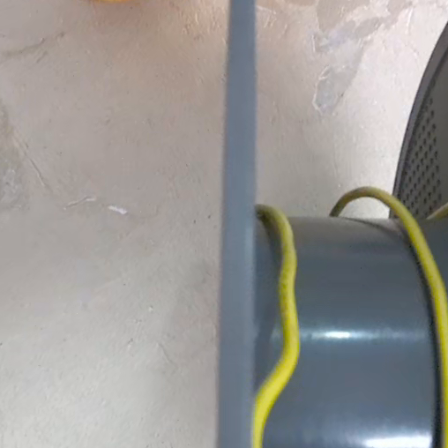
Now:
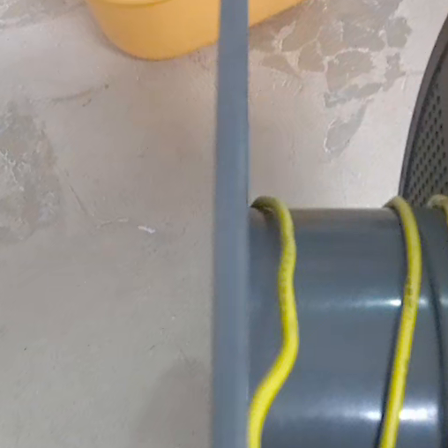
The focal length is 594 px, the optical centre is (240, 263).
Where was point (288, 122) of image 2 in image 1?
[272, 73]
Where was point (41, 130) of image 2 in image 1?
out of view
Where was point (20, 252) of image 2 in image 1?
out of view
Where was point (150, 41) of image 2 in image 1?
out of view
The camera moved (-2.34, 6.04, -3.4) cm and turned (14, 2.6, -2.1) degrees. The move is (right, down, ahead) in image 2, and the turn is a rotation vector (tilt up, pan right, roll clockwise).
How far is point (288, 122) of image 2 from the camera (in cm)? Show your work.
In image 1: (272, 73)
Lens distortion: small, but non-square pixels can throw off triangulation
Depth ≈ 33.1 cm
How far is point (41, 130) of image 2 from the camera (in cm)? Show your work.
In image 1: out of view, so can't triangulate
Depth ≈ 34.0 cm
